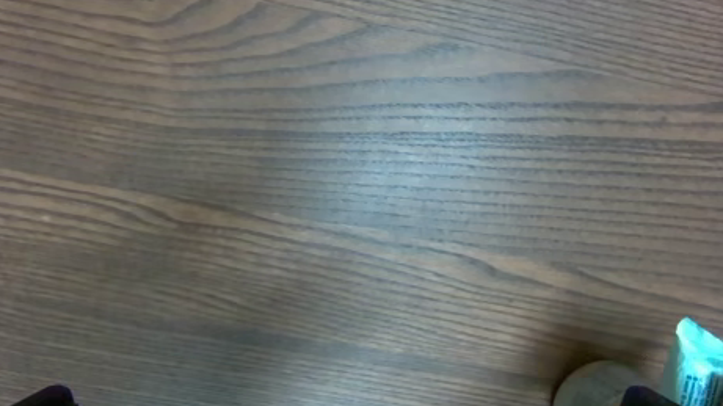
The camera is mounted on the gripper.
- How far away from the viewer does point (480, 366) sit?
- 31.9 centimetres
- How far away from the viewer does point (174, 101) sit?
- 29.5 centimetres
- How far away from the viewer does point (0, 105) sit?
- 28.5 centimetres
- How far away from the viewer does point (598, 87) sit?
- 32.3 centimetres
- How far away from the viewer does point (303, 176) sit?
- 30.4 centimetres
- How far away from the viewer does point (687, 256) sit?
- 33.2 centimetres
